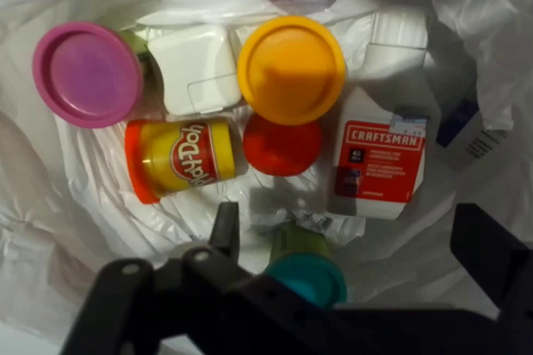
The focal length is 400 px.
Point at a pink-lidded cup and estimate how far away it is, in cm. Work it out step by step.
Location: (88, 75)
Edges: (32, 75), (142, 75)
Size in pixels = 142 − 32 = 110 px
Actual size ≈ 5.1 cm
Depth = focal length × actual size ÷ size in pixels = 400 × 5.1 ÷ 110 = 18.5 cm
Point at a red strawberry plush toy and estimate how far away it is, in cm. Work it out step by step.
Location: (283, 150)
Edges: (243, 142), (321, 150)
Size in pixels = √((321 − 243)² + (150 − 142)²) = 78 px
Actual size ≈ 4.4 cm
Depth = focal length × actual size ÷ size in pixels = 400 × 4.4 ÷ 78 = 22.6 cm
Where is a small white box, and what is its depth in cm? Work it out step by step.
Location: (197, 69)
Edges: (188, 27), (202, 113)
Size in pixels = √((202 − 188)² + (113 − 27)²) = 87 px
Actual size ≈ 4.5 cm
Depth = focal length × actual size ÷ size in pixels = 400 × 4.5 ÷ 87 = 20.7 cm
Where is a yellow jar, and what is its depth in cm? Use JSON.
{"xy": [193, 154], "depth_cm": 21.7}
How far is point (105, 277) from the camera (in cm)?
10.4
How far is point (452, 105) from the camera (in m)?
0.232
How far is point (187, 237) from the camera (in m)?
0.269
